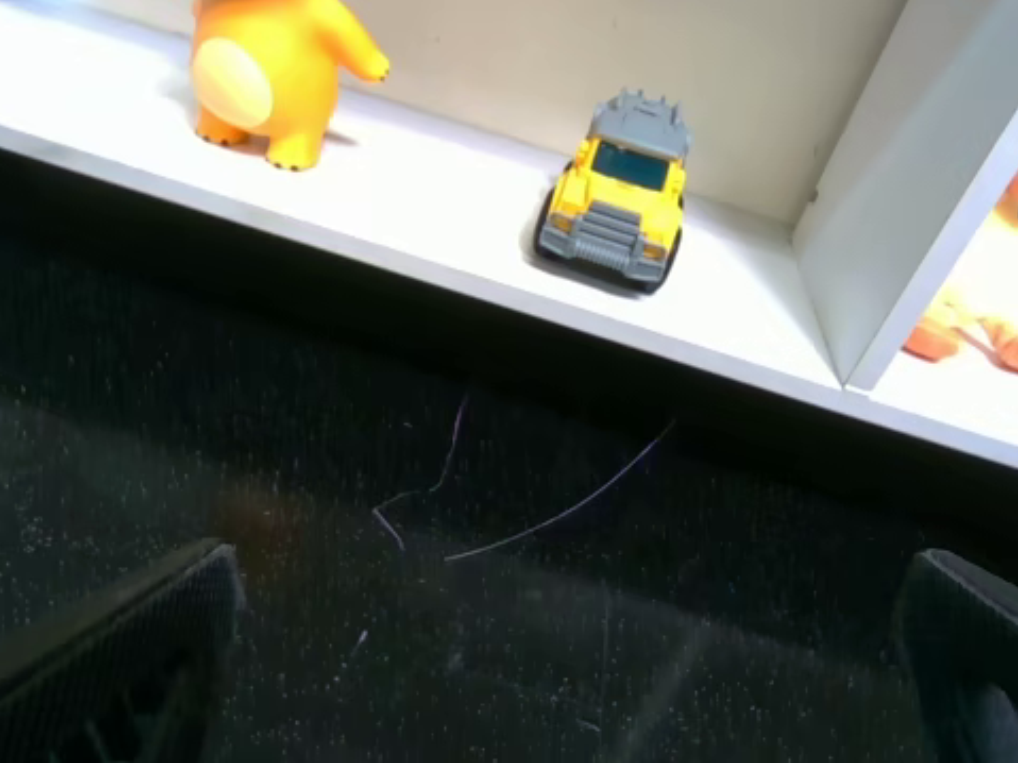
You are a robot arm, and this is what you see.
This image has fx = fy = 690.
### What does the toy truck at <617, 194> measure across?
5.4 cm

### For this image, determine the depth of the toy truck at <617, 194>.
29.3 cm

